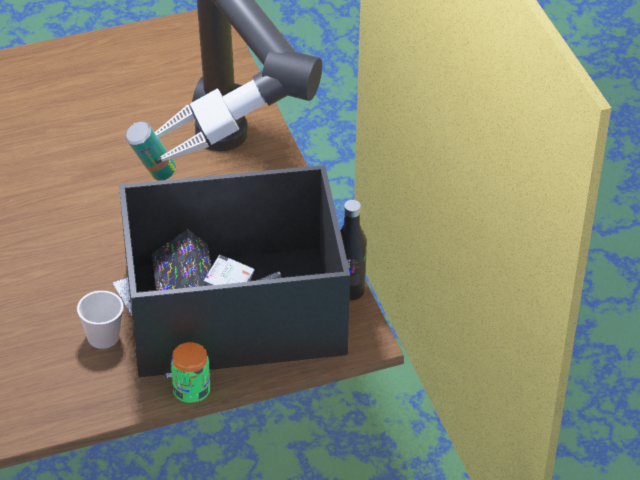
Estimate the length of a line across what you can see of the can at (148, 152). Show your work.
Real size ≈ 5.0 cm
Edge pixels: (140, 158), (161, 143)
Size in pixels = sqrt((161 - 140)^2 + (158 - 143)^2) = 26 px
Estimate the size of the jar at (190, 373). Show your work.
Real size ≈ 11.3 cm
Edge pixels: (188, 343), (192, 402)
Size in pixels = sqrt((192 - 188)^2 + (402 - 343)^2) = 59 px
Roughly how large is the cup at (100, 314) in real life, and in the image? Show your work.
Real size ≈ 10.9 cm
Edge pixels: (100, 291), (100, 348)
Size in pixels = 348 - 291 = 57 px
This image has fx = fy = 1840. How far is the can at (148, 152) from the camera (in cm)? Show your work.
Distance from the camera = focal length * real size / size in pixels = 1840 * 5.0 / 26 = 353.8 cm
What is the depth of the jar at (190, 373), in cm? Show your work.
Distance from the camera = focal length * real size / size in pixels = 1840 * 11.3 / 59 = 352.4 cm
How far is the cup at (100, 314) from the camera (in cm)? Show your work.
Distance from the camera = focal length * real size / size in pixels = 1840 * 10.9 / 57 = 351.9 cm
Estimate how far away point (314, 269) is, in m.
3.68
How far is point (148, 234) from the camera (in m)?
3.62
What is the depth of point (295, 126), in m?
5.38
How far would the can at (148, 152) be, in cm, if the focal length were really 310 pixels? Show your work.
Distance from the camera = focal length * real size / size in pixels = 310 * 5.0 / 26 = 59.6 cm
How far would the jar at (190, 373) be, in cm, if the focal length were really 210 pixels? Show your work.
Distance from the camera = focal length * real size / size in pixels = 210 * 11.3 / 59 = 40.2 cm
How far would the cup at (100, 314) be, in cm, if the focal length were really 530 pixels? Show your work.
Distance from the camera = focal length * real size / size in pixels = 530 * 10.9 / 57 = 101.4 cm
